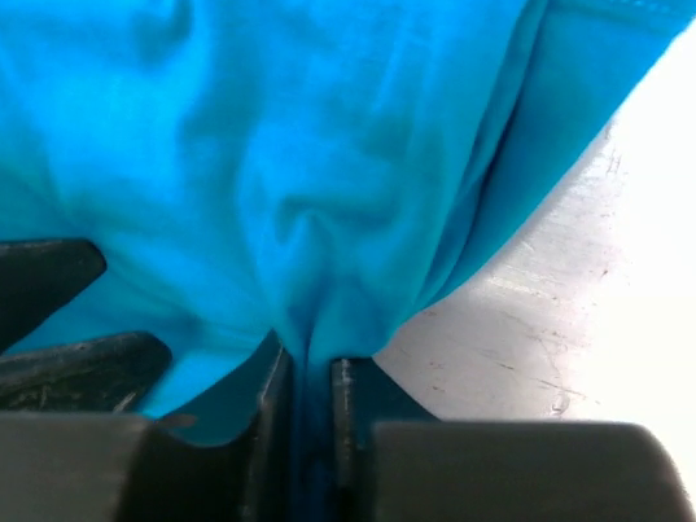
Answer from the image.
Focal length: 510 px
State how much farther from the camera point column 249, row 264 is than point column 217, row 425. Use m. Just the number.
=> 0.068
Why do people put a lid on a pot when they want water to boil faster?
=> The lid traps heat and steam, so the water warms up more quickly.
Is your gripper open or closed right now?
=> It is closed, pinching some fabric between its jaws.
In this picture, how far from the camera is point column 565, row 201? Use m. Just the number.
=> 0.121
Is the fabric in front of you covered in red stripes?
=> No, it's plain bright blue.
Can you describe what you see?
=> I see a bright blue piece of fabric bunched up between my dark gripper jaws, above a pale, scuffed surface.
